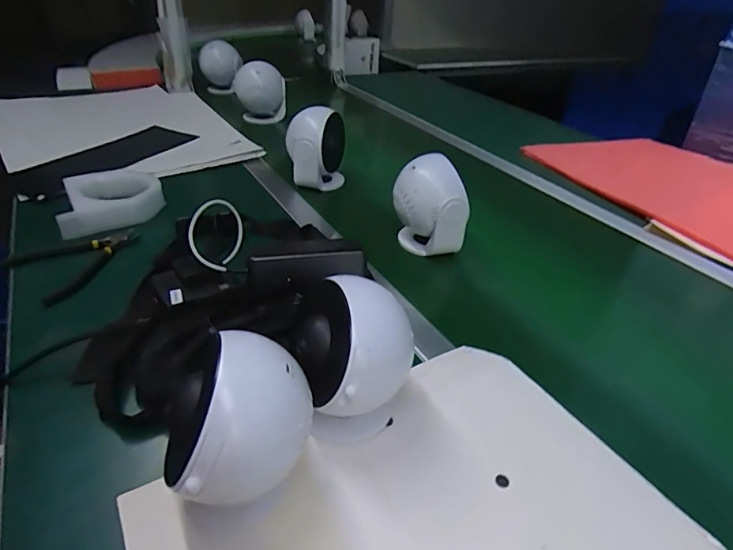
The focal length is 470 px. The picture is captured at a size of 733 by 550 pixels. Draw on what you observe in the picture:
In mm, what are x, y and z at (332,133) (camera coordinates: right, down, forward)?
(-53, -226, 762)

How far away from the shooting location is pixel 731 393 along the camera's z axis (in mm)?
1092

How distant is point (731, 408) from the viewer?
3.584ft

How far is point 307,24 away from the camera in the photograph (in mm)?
2135

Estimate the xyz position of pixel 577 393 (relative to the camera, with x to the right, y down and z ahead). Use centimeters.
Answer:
(58.9, 33.2, 132.1)

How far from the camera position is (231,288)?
0.49 m

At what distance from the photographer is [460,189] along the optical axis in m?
0.59

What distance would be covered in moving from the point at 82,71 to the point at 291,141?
3.149 ft

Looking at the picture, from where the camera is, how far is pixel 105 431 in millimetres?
392

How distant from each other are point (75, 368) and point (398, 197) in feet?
1.36

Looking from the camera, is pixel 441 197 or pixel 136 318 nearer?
pixel 136 318

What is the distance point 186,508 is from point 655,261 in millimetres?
1230

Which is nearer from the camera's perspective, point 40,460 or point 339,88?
point 40,460

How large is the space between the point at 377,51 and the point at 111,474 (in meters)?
1.96

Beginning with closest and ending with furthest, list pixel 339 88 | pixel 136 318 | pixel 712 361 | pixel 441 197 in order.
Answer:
pixel 136 318, pixel 441 197, pixel 712 361, pixel 339 88

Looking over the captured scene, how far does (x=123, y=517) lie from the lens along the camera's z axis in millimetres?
333

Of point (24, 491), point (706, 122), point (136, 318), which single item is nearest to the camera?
point (24, 491)

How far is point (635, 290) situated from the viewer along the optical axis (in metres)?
1.23

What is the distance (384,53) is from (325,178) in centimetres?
143.4

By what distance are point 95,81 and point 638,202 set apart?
1.38 meters

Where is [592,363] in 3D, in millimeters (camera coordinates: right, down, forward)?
(618, 242, 1288)

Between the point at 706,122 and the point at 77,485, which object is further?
the point at 706,122

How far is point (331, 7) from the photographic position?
1362 millimetres
